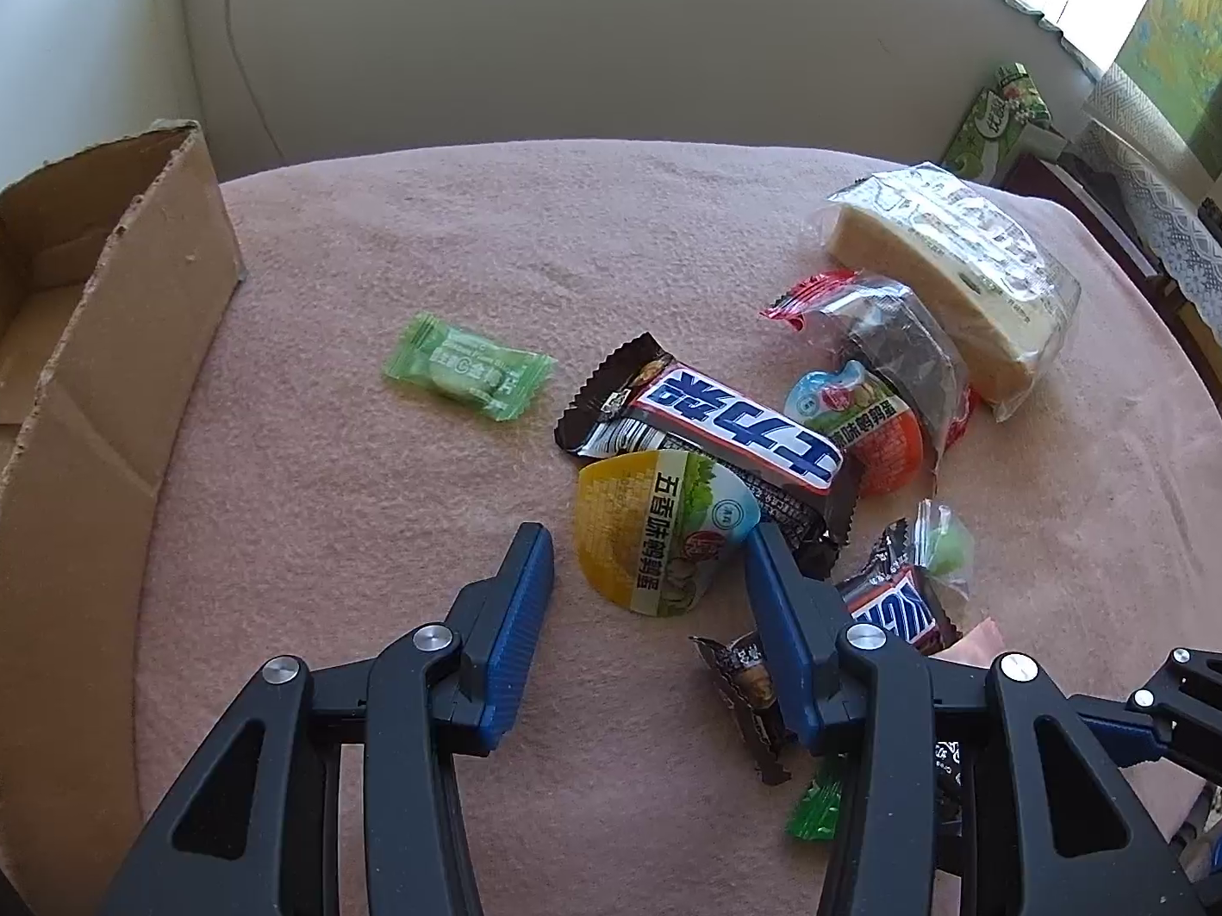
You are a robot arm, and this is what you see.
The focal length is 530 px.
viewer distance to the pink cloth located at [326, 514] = 116 mm.
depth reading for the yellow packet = 116 mm.
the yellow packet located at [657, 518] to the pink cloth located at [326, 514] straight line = 85 mm.
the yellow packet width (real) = 40 mm.
